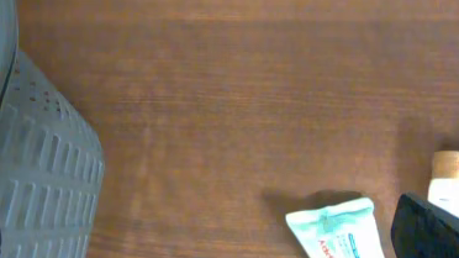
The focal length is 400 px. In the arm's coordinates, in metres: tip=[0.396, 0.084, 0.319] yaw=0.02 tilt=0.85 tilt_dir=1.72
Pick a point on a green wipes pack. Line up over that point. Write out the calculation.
Green wipes pack: pixel (336, 231)
Going straight down, the gripper lands at: (243, 233)
Offset right in the image ~ 0.084 m
Offset up in the image ~ 0.001 m
Image right, in the arm's axes = (cos(yaw), sin(yaw)) = (cos(0.02), sin(0.02)) = (1.000, 0.020)
Image up, in the arm's axes = (-sin(yaw), cos(yaw)) = (-0.020, 1.000)
Move = offset right * image right + offset up * image up = 0.084 * (1.000, 0.020) + 0.001 * (-0.020, 1.000) = (0.084, 0.003) m
Target = tip + move = (0.396, 0.084) + (0.084, 0.003) = (0.480, 0.087) m
Distance to move = sqrt(0.084**2 + 0.003**2) = 0.084 m
Lined up before the move (within 0.02 m)? 0.084 >= 0.02, so no
